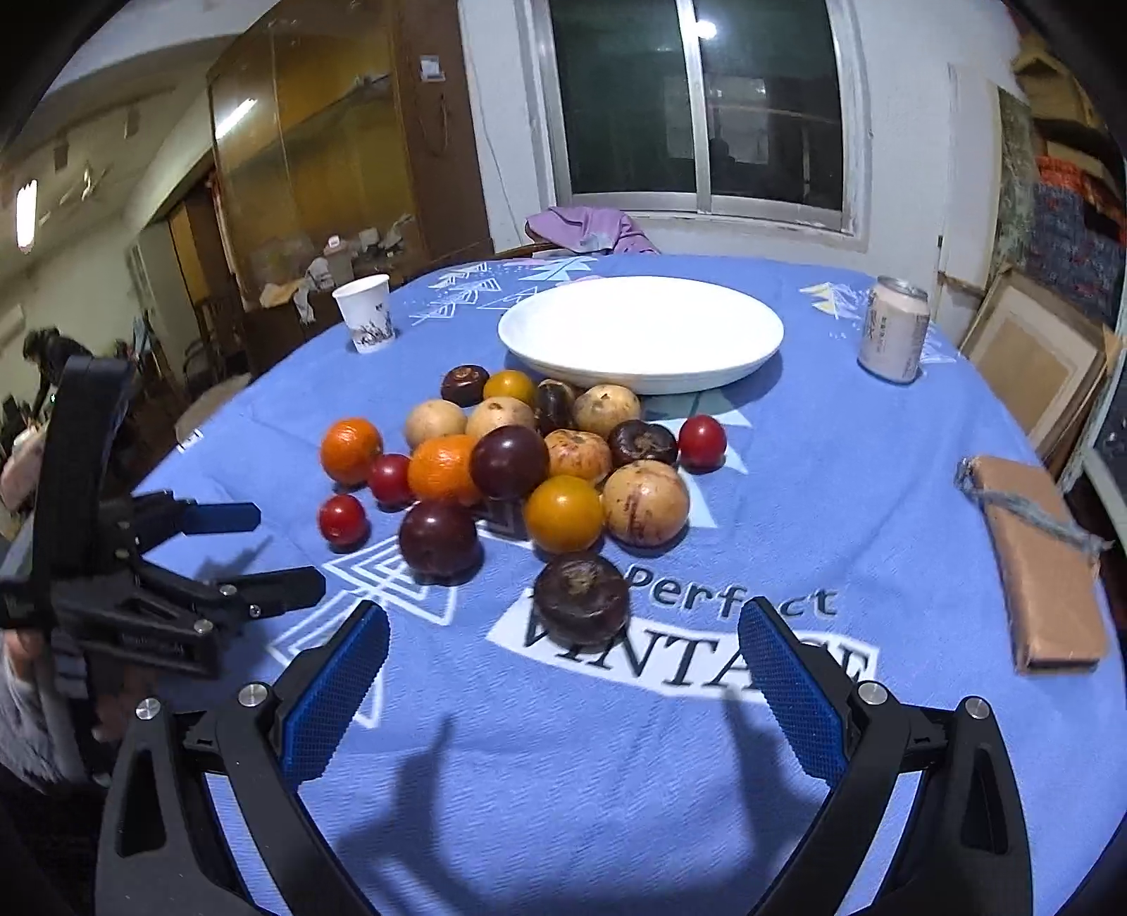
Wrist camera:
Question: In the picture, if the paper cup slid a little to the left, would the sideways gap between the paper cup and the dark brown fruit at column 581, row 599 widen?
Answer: Yes

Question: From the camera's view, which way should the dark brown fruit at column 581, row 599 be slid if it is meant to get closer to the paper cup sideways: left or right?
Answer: Left

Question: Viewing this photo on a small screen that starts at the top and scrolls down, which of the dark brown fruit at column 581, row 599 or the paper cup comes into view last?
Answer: The dark brown fruit

